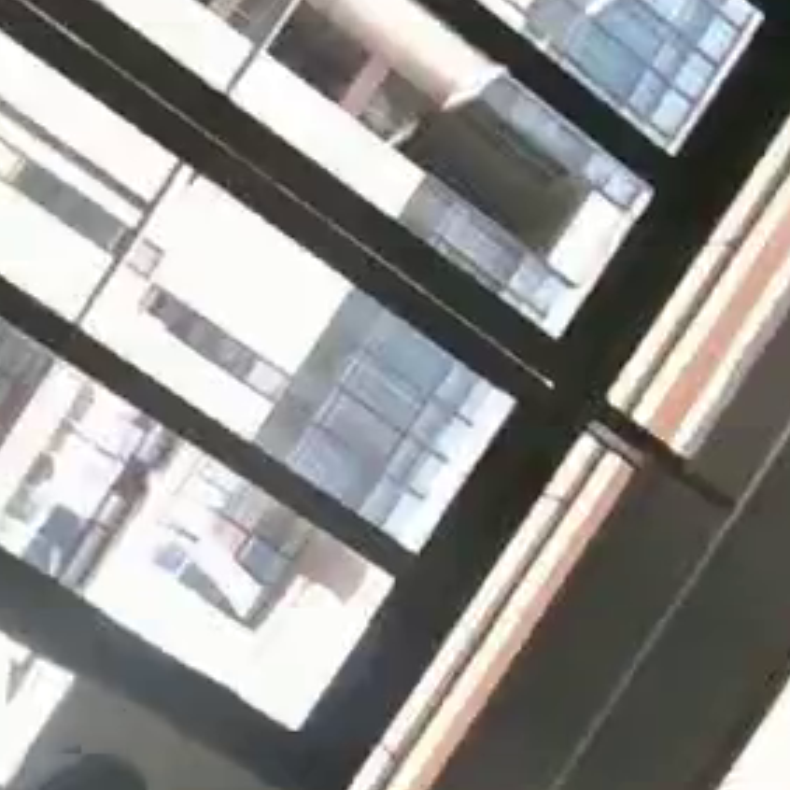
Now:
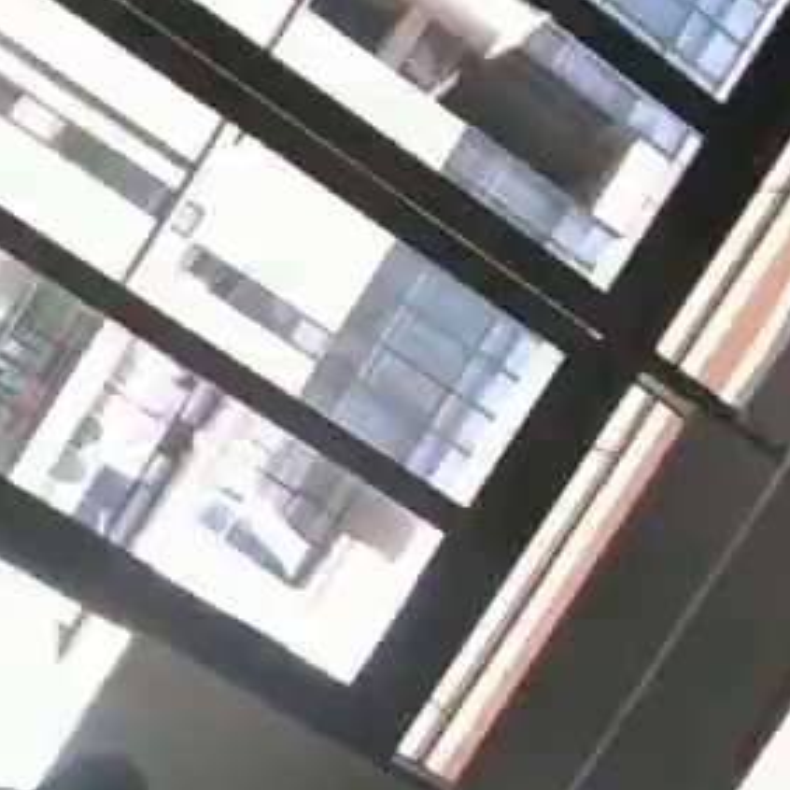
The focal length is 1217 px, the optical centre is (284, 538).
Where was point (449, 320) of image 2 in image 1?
[404, 365]
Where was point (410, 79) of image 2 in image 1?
[369, 127]
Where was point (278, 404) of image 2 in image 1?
[230, 447]
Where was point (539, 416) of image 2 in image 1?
[490, 461]
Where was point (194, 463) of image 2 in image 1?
[148, 503]
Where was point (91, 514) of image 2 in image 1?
[43, 552]
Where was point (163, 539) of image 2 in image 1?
[116, 578]
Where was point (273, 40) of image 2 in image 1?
[231, 84]
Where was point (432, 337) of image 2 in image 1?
[388, 381]
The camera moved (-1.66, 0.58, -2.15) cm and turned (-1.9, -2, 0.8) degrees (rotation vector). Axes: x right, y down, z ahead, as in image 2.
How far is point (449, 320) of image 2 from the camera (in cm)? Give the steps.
Match in image 1: (404, 365)
Lens distortion: small
With the camera's turn undone = (404, 365) rotated by (1.9, 2, -0.8) degrees = (445, 321)
Parallax in x = 445 - 449 = -4 px, too small to triangulate
Depth by eye ≈ 294.8 cm
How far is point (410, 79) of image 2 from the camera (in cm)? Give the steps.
Match in image 1: (369, 127)
Lens distortion: small
With the camera's turn undone = (369, 127) rotated by (1.9, 2, -0.8) degrees = (407, 79)
Parallax in x = 407 - 410 = -3 px, too small to triangulate
Depth by eye ≈ 284.7 cm
